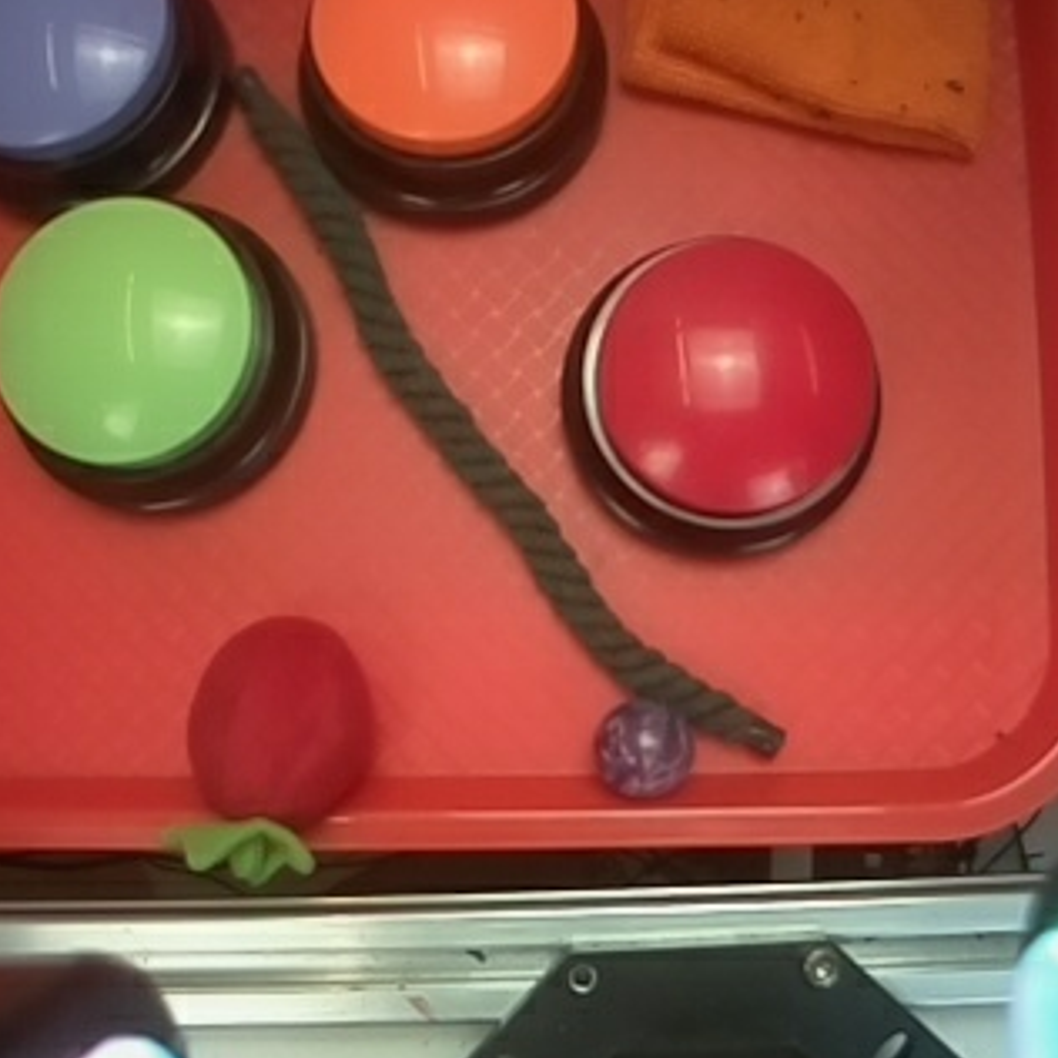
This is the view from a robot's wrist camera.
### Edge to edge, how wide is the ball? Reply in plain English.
I'd say 0.025m.

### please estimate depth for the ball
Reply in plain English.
0.284m, roughly.

